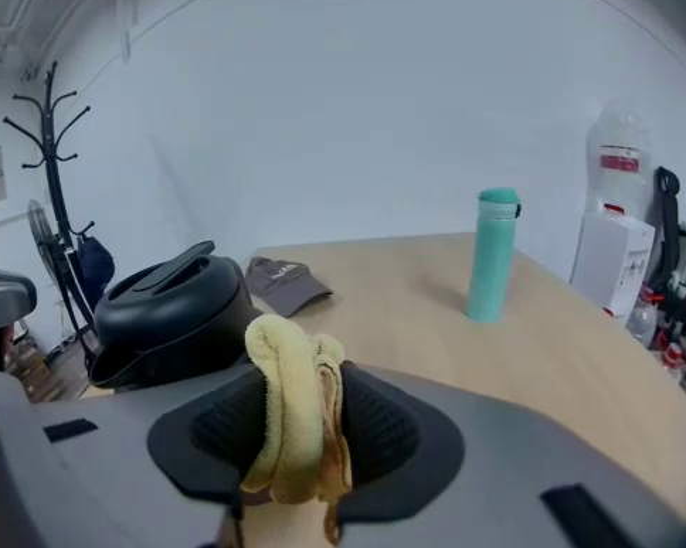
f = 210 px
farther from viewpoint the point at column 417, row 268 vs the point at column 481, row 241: The point at column 417, row 268.
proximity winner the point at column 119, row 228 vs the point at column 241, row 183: The point at column 241, row 183.
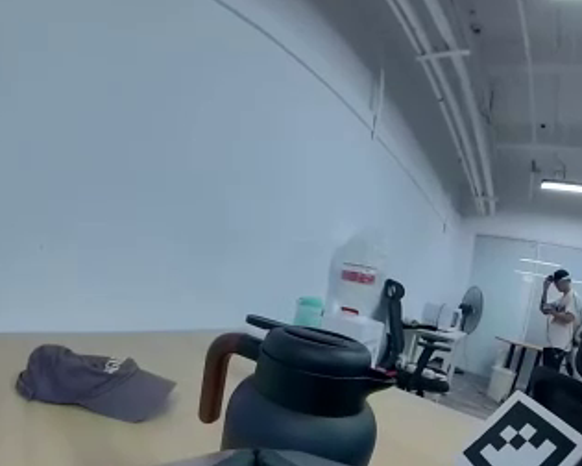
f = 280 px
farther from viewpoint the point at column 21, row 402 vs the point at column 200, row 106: The point at column 200, row 106.
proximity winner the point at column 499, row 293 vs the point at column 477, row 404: The point at column 477, row 404.
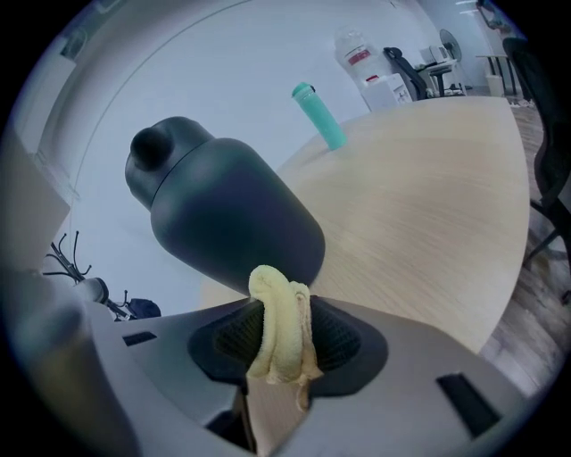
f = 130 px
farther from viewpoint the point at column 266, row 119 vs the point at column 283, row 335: The point at column 266, row 119.
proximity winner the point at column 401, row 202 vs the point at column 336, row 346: The point at column 336, row 346.
